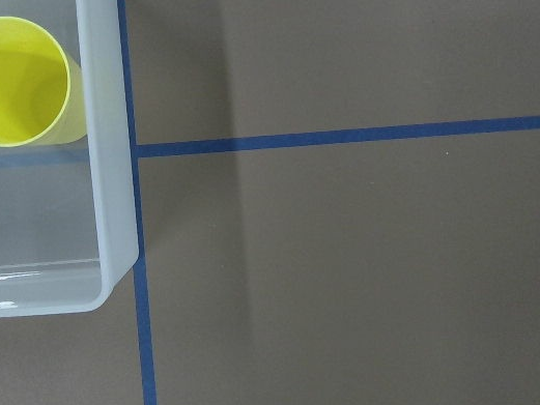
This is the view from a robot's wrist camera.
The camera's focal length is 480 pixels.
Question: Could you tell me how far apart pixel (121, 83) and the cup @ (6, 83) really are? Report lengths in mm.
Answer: 78 millimetres.

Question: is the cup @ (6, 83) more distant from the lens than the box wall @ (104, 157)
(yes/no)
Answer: Yes.

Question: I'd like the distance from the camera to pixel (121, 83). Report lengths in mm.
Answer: 357 millimetres.

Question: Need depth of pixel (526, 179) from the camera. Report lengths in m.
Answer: 0.371 metres.

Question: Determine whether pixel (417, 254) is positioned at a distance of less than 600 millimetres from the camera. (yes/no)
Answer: Yes.

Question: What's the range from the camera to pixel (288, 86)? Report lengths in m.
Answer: 0.366 metres.

